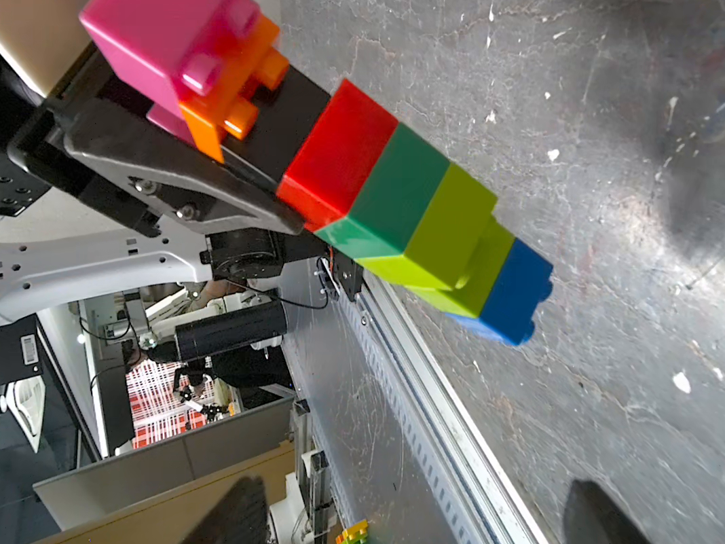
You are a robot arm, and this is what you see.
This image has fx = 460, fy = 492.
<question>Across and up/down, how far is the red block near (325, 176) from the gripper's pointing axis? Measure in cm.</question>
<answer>Move 2.8 cm to the left and 4.6 cm up.</answer>
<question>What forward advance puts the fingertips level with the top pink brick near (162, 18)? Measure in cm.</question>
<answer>About 5.6 cm.</answer>
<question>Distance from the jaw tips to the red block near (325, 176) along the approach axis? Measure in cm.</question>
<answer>5.7 cm.</answer>
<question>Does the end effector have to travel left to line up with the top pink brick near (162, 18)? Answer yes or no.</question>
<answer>yes</answer>
